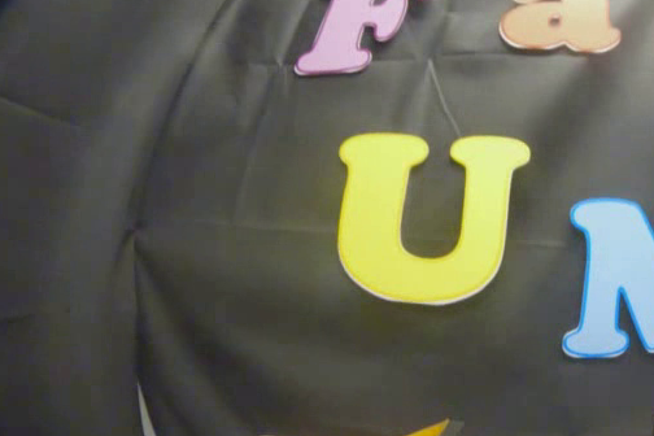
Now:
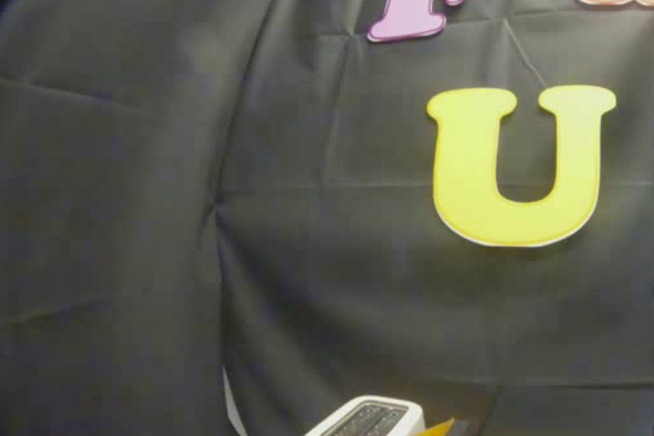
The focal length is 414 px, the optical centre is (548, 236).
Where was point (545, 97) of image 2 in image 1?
[457, 148]
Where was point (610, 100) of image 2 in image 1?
[524, 154]
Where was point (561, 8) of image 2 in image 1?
[488, 50]
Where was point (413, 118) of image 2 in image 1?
[326, 161]
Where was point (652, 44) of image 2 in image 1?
[577, 94]
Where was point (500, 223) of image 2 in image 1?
[402, 278]
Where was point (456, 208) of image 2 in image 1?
[359, 259]
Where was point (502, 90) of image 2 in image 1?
[416, 137]
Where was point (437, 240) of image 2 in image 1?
[343, 288]
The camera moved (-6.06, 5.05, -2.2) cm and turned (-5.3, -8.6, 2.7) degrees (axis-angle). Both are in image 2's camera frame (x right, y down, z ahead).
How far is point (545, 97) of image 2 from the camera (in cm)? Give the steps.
In image 1: (457, 148)
Lens distortion: too large to triangulate
Depth ≈ 76.3 cm
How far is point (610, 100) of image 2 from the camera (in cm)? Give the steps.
In image 1: (524, 154)
Lens distortion: too large to triangulate
Depth ≈ 75.7 cm
